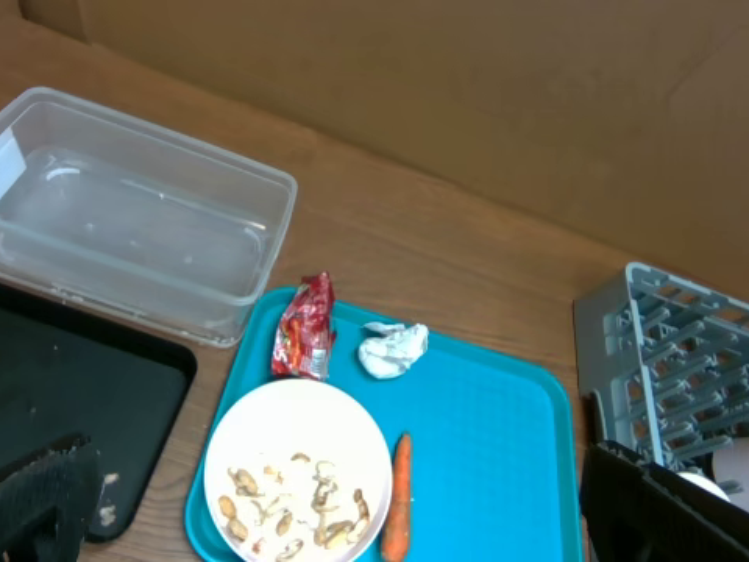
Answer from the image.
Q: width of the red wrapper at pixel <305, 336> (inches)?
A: Roughly 2.3 inches.
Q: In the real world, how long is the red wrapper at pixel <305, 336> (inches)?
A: Probably 4.5 inches.
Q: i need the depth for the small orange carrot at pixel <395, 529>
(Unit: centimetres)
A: Somewhere near 48.2 centimetres.
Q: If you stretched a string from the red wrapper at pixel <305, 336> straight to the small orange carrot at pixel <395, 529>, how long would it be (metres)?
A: Just about 0.217 metres.
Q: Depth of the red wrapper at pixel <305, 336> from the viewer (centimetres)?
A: Its depth is about 56.8 centimetres.
